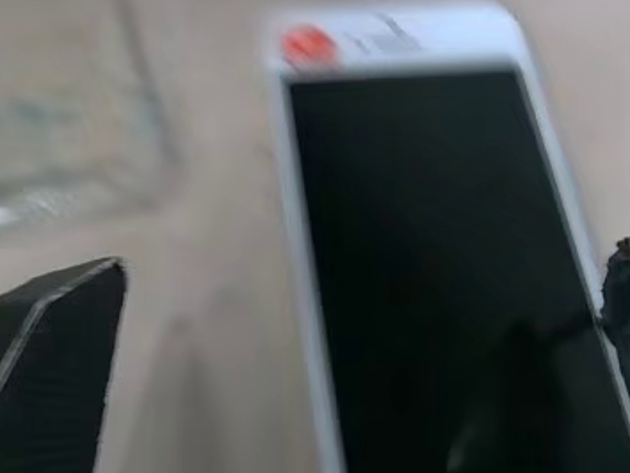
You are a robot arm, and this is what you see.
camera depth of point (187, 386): 11.8 cm
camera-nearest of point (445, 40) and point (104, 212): point (104, 212)
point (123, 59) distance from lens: 14.4 cm
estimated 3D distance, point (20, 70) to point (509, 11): 10.8 cm
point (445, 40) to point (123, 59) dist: 6.8 cm
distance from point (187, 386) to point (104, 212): 3.7 cm
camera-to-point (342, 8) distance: 15.5 cm
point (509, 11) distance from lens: 16.1 cm
